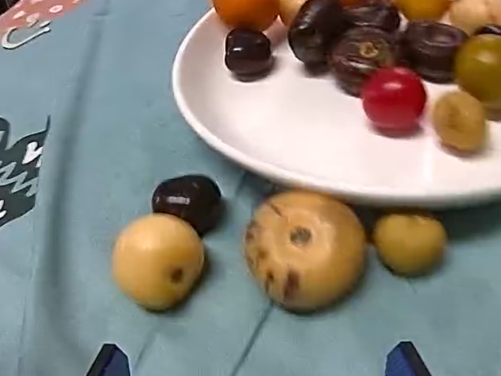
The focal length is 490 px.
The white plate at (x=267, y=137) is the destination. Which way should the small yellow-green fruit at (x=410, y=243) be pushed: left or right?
Left.
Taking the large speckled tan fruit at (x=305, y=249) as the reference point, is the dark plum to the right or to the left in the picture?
Left.
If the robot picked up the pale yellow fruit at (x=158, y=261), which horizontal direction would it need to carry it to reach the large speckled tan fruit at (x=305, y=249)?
Right.
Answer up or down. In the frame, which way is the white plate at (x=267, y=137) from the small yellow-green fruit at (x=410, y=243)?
Up.
